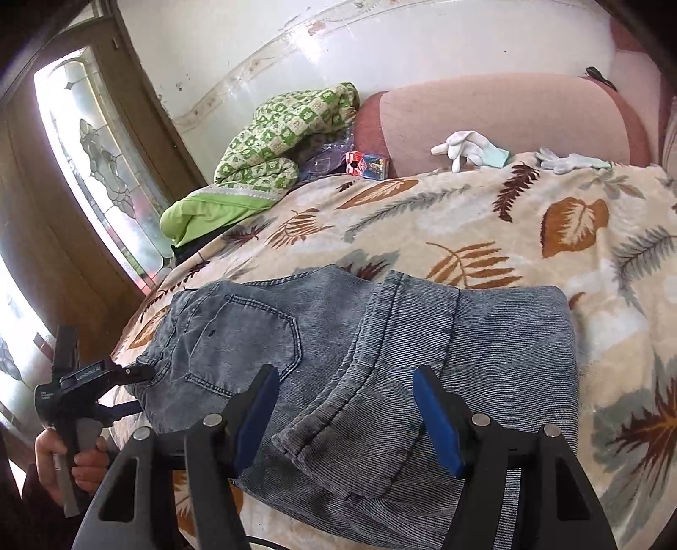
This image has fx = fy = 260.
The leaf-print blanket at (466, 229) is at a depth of 29.8 centimetres.
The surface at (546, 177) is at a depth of 30.9 centimetres.
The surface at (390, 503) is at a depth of 10.6 centimetres.
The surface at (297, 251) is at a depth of 42.0 centimetres.
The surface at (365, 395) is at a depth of 16.5 centimetres.
